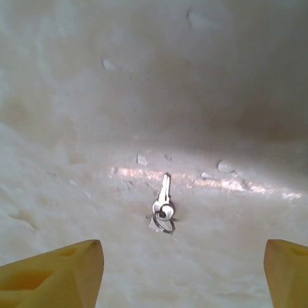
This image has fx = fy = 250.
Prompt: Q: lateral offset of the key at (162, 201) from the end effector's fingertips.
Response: 1.2 cm to the left.

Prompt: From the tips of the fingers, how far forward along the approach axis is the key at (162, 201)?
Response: About 5.5 cm.

